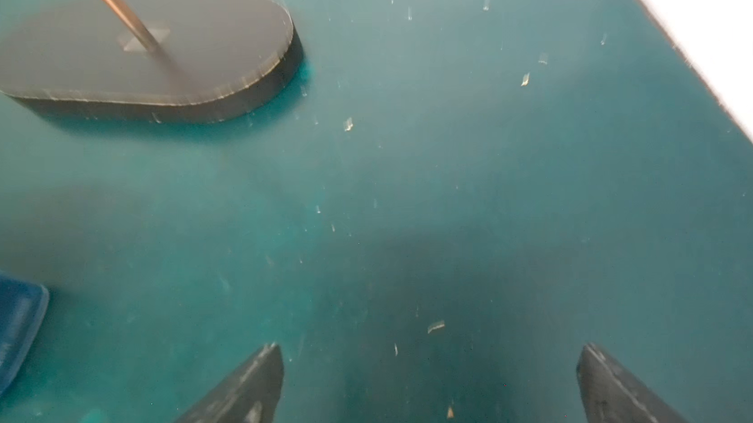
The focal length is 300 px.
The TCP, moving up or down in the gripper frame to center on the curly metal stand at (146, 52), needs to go 2.9 in up.
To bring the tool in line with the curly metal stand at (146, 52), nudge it left.
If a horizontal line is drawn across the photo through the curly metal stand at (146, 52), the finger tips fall below it.
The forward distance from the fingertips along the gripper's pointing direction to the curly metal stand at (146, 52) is 7.5 in.
